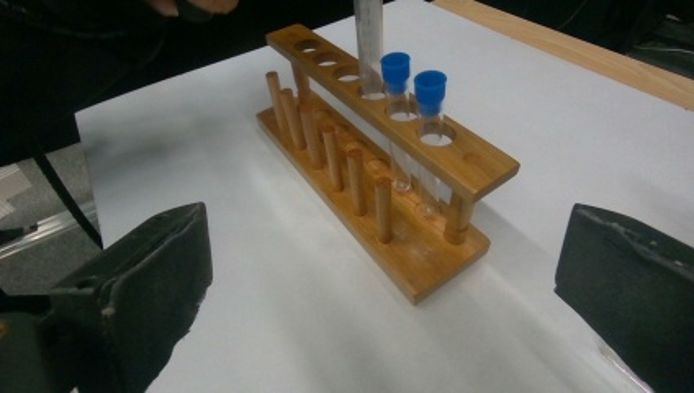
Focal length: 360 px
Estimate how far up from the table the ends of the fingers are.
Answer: 131 millimeters
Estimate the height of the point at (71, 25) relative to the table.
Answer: 127 millimeters
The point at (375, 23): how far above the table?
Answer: 130 millimeters
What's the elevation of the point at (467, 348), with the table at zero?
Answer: 0 millimeters
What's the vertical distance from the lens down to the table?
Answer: 220 millimeters
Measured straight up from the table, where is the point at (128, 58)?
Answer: 92 millimeters
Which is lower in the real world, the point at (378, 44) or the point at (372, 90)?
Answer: the point at (372, 90)
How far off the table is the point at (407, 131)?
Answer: 85 millimeters
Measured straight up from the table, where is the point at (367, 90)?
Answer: 88 millimeters
